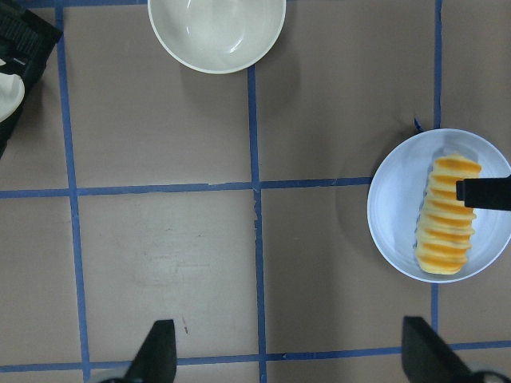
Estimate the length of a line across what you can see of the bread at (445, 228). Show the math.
True size ≈ 15.1 cm
Edge pixels: (437, 273), (459, 154)
Apparent size = √((459 − 437)² + (273 − 154)²) = 121 px
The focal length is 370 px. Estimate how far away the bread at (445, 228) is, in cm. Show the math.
Depth = focal length × true size ÷ apparent size = 370 × 15.1 ÷ 121 = 46.2 cm
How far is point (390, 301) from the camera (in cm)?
51.0
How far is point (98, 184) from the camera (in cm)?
48.3
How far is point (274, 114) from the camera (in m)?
0.482
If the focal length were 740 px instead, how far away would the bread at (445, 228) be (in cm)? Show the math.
Depth = focal length × true size ÷ apparent size = 740 × 15.1 ÷ 121 = 92.3 cm
